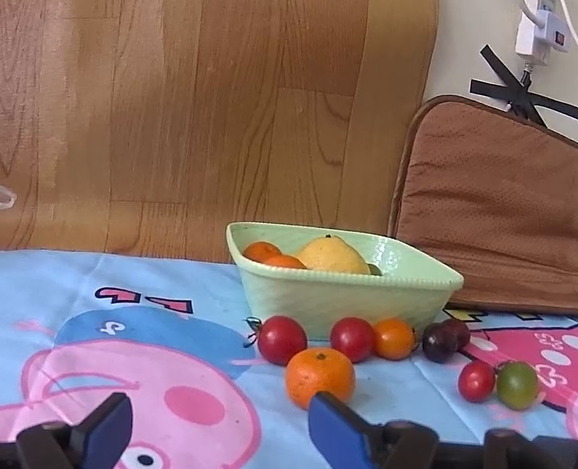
more distant: the spot at (139, 390) or the spot at (143, 344) ... The spot at (143, 344).
depth separation the spot at (378, 405) to the spot at (503, 322) ... 6 in.
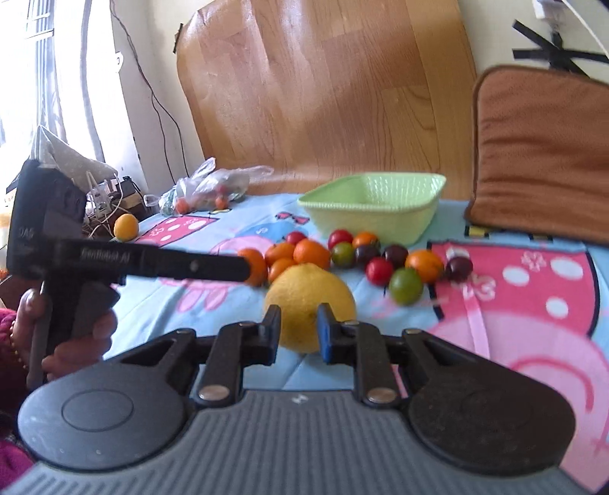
more distant: the spot at (180, 336) or the spot at (214, 249) ... The spot at (214, 249).
depth separation the spot at (461, 334) to the spot at (483, 81) ... 6 in.
